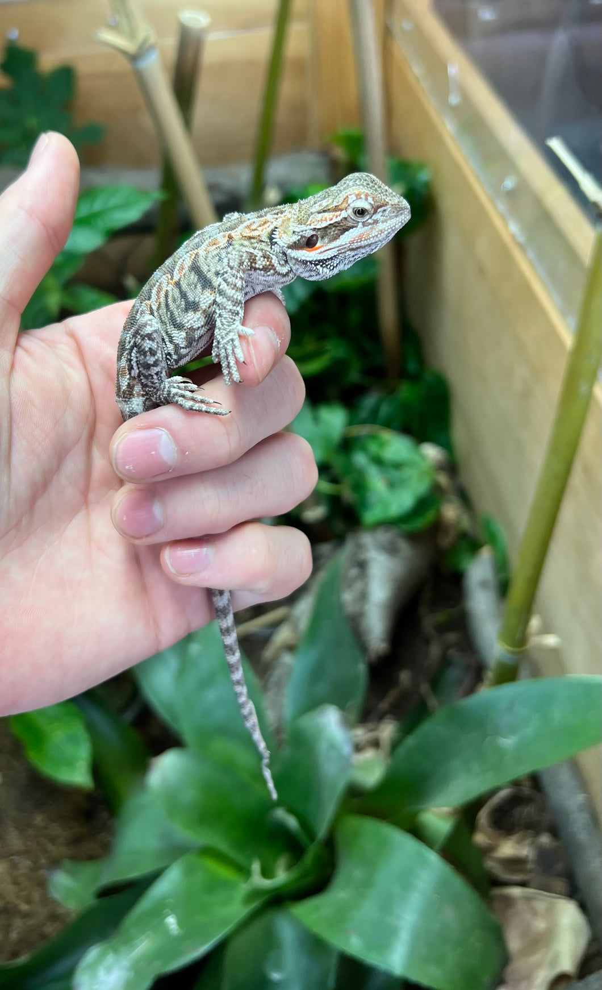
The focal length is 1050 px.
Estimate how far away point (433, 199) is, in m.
0.55
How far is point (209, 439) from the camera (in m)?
0.30
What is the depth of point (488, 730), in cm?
35.1
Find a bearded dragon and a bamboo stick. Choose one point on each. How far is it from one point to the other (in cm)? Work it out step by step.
Bearded dragon: pixel (216, 316), depth ≈ 30.7 cm
Bamboo stick: pixel (184, 101), depth ≈ 53.9 cm
Difference across the image ≈ 15.4 cm
Depth difference = 53.9 − 30.7 = 23.2 cm
Straight-line distance = √(difference across the image² + depth difference²) = √(15.4² + 23.2²) = 27.8 cm
